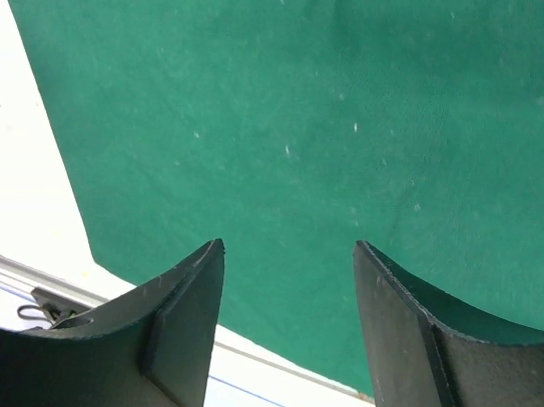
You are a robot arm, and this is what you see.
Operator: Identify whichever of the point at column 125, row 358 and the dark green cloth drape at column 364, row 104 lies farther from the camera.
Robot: the dark green cloth drape at column 364, row 104
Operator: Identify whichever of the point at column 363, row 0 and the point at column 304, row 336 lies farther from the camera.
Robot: the point at column 304, row 336
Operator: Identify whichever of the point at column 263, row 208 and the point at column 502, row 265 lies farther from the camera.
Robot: the point at column 263, row 208
